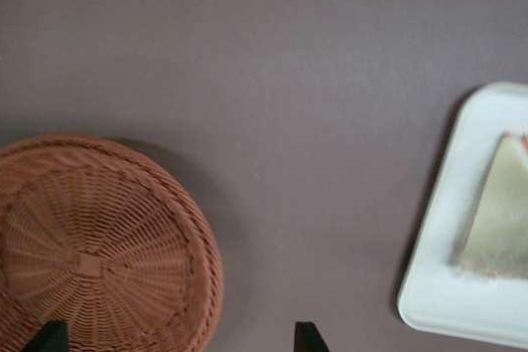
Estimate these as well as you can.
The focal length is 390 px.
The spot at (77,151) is 4.0 centimetres above the table.
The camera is 39.5 centimetres above the table.
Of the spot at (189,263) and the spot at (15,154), the spot at (15,154) is higher.
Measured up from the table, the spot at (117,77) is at 0.0 centimetres.
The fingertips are 25.3 centimetres off the table.
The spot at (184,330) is 3.7 centimetres above the table.
